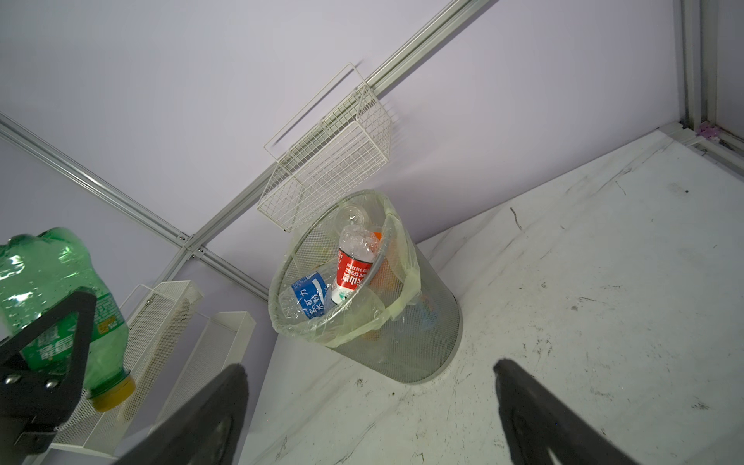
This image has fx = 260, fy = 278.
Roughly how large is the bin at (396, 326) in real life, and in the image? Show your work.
True size ≈ 36.1 cm
Edges: (290, 247), (461, 316)
Apparent size = sqrt((461 - 290)^2 + (316 - 247)^2) = 184 px
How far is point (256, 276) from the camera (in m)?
0.95
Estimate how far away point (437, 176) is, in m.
0.62
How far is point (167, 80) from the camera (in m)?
0.53
